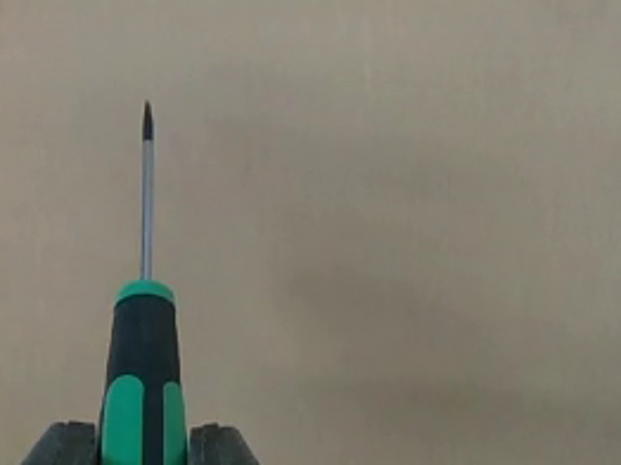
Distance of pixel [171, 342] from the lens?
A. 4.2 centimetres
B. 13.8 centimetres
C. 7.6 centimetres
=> B
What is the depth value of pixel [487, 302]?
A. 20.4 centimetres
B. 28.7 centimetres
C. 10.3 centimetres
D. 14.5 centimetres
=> A
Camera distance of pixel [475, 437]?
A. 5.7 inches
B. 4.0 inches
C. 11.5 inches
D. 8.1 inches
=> D
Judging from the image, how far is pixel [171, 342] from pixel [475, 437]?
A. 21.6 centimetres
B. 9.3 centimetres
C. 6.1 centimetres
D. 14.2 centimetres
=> B
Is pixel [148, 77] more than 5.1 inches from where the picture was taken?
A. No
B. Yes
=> B
